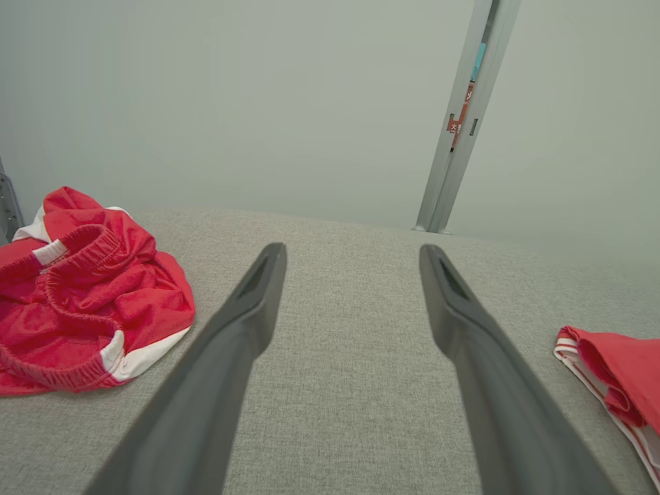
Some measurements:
distance from camera to the sticker at pixel (456, 124) (m):
0.68
distance from camera to the post at pixel (436, 200) (m):
0.77
distance from camera to the spot at (559, 190) (m):
0.74
distance from camera to the spot at (207, 194) (m):
0.78
